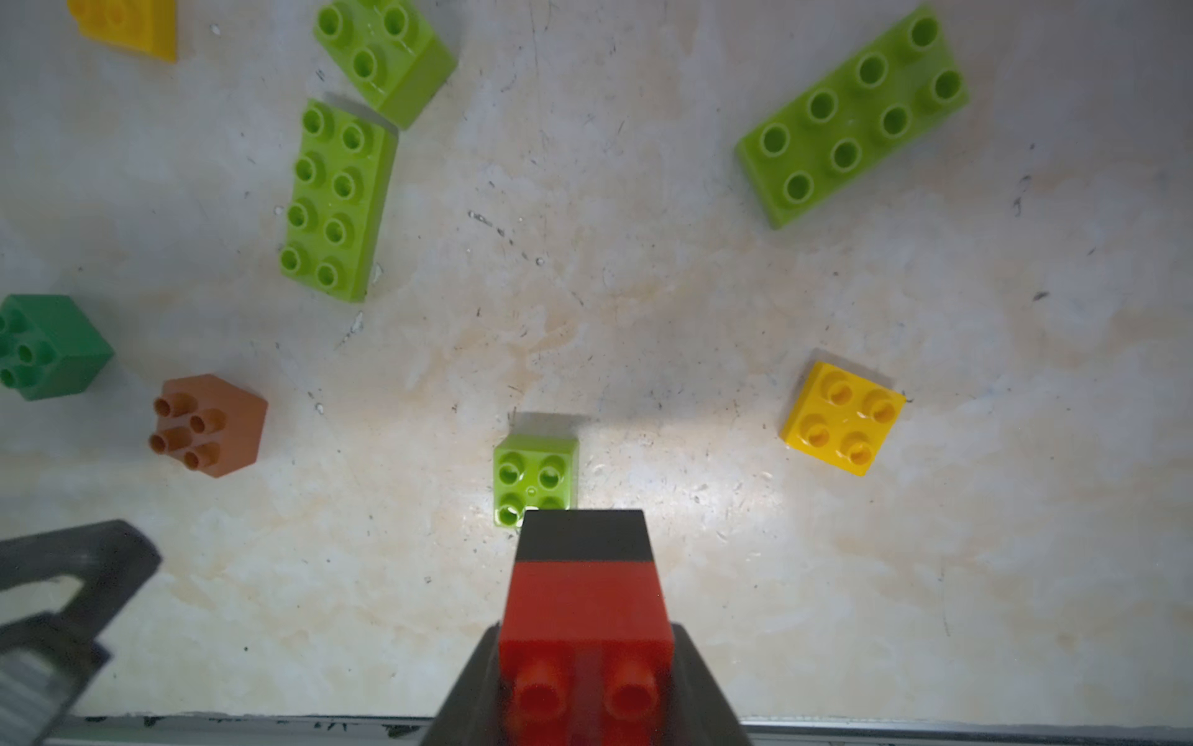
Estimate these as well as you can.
So how far away from us is the black brick at column 583, row 533 in this picture?
Answer: 9.6 cm.
Compute the depth of the red brick at column 583, row 607 in camera coordinates.
Answer: 7.7 cm.
For my lab report, what is the width of the lime green long brick at column 340, row 199?
Answer: 3.5 cm.
What would a ruler say the black brick at column 583, row 533 is, lengthwise?
Answer: 2.9 cm.
